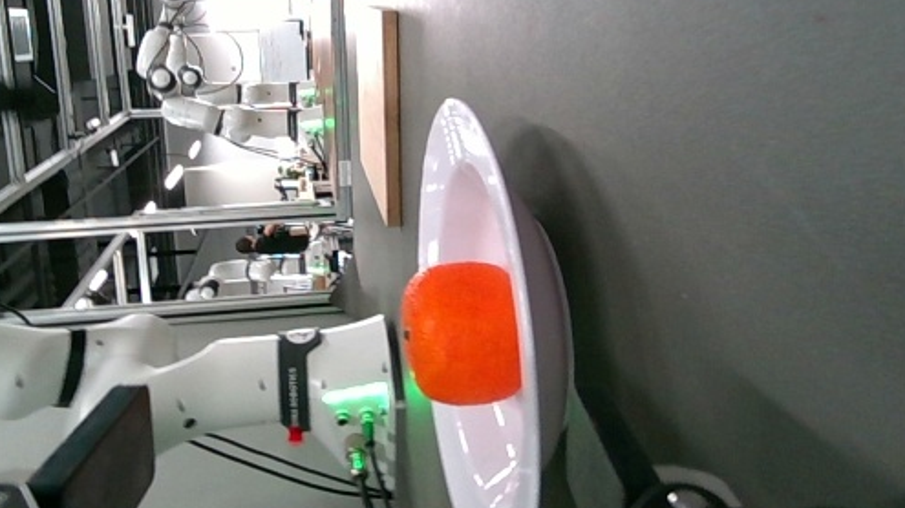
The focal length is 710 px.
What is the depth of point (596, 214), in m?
0.262
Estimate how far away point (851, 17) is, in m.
0.136
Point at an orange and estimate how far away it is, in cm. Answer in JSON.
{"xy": [461, 333], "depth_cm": 31.8}
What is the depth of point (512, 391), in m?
0.330
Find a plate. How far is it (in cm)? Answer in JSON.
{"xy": [490, 448], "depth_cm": 35.7}
